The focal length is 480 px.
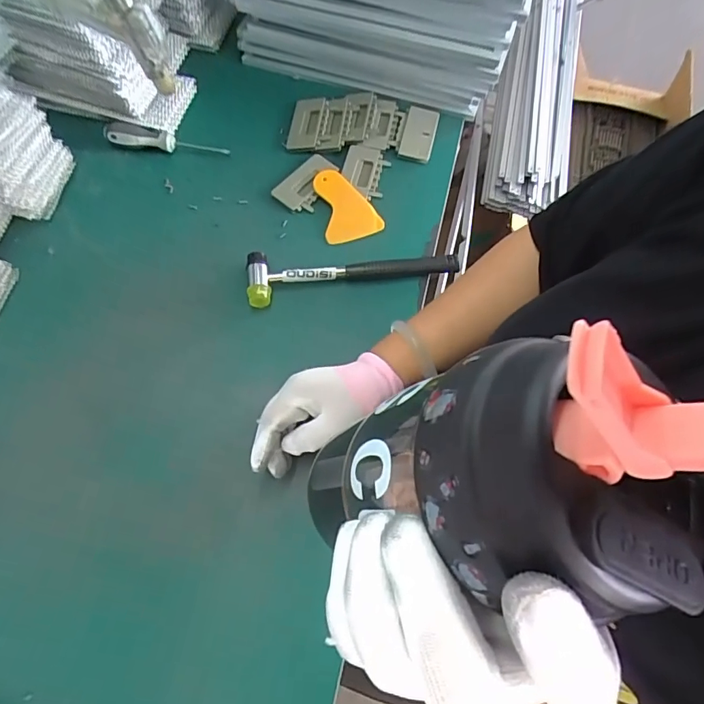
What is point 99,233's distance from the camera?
1.895 feet

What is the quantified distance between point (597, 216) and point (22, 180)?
579 mm

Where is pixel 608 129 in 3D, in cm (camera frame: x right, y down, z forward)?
(59.2, -51.4, 111.7)

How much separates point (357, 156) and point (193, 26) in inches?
11.82

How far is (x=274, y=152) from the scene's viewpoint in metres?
0.621

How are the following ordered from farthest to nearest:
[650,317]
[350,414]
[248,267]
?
[248,267] → [350,414] → [650,317]

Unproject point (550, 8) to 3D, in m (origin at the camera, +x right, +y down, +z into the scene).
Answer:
(0.357, -0.618, 0.869)

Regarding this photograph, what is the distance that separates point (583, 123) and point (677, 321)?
3.593ft

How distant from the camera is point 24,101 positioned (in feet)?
1.693

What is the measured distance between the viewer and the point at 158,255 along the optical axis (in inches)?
22.30

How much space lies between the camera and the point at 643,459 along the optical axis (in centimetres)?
11.9

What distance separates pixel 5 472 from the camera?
494mm

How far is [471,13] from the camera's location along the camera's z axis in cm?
54.9

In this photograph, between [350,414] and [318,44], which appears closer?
[350,414]

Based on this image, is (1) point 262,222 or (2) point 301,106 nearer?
(1) point 262,222

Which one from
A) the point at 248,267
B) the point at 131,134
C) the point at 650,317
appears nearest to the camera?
the point at 650,317

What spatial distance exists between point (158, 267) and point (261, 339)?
144 mm

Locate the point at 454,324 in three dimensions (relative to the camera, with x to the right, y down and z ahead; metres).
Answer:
(0.094, -0.025, 0.445)

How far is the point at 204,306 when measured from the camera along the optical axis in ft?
1.817

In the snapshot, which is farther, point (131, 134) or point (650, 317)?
point (131, 134)

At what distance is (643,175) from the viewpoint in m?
0.304

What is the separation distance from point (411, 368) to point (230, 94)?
491 millimetres

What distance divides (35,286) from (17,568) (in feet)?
0.979
